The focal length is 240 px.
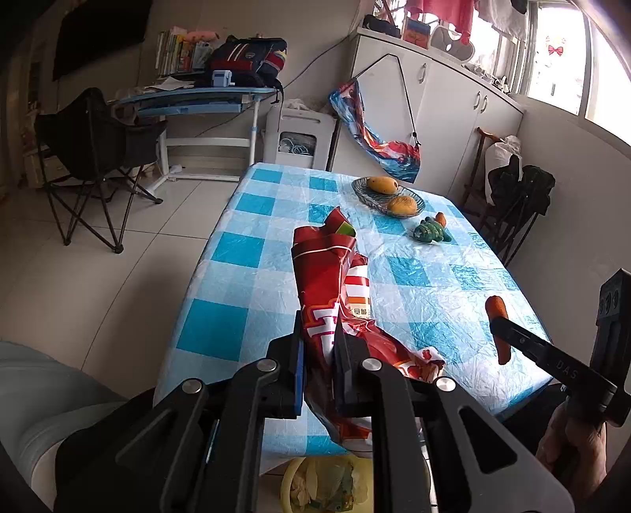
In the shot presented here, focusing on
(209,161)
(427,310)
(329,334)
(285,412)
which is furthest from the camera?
(209,161)

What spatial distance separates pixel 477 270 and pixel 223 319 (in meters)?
0.38

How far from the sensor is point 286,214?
357 mm

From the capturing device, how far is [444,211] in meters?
0.48

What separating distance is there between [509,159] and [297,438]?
55.62 inches

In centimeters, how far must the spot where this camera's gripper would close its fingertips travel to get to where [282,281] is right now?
12.7

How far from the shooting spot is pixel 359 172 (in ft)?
4.25

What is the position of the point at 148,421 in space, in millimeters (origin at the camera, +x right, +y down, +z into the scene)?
(-47, 47, 45)

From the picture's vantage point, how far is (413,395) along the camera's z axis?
6.5 cm

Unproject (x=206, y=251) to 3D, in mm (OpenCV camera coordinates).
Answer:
(-126, -6, 265)

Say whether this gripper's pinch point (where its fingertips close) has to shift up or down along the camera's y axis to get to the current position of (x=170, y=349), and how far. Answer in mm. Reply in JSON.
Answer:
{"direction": "down", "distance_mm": 42}

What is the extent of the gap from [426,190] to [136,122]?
6.084 feet

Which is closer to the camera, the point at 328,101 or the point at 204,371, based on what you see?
the point at 204,371

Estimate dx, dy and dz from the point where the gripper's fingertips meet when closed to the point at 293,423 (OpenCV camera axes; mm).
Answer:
(-14, 84, 13)

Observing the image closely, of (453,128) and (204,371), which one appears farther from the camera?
(453,128)

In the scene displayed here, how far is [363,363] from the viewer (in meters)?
0.07

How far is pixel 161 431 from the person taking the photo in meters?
0.04

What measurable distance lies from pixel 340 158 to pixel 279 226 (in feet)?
3.47

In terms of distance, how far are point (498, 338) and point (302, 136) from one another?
49.66 inches

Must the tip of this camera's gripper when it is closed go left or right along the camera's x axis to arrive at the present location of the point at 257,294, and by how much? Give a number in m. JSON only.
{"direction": "left", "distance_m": 0.055}

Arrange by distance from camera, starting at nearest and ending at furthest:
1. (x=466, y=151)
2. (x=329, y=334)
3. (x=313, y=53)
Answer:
(x=329, y=334) < (x=313, y=53) < (x=466, y=151)

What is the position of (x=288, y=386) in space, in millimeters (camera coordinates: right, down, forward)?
(-8, 41, 68)

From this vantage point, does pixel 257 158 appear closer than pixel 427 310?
No

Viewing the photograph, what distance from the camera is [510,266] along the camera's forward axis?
109.0 cm

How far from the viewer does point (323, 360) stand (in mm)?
87

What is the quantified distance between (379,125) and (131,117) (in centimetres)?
143.3

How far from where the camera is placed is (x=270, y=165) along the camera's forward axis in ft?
1.60
